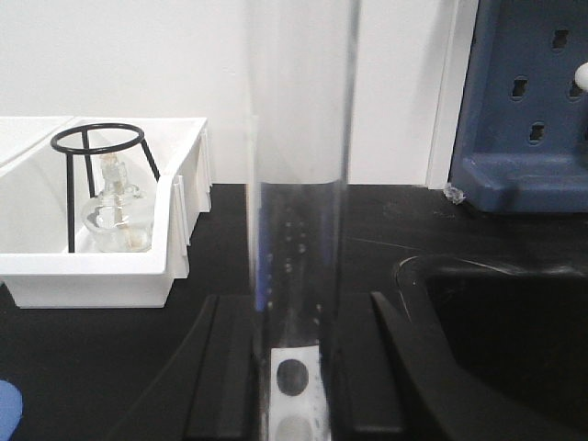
### For this image, determine the depth of point x=281, y=406. [inches]
3.8

### Let me know the depth of point x=496, y=16. [inches]
20.3

### Depth check: which is nearer the camera, point x=377, y=222 or point x=288, y=182?
point x=288, y=182

### camera to point x=423, y=98 distance pls
[inches]
23.3

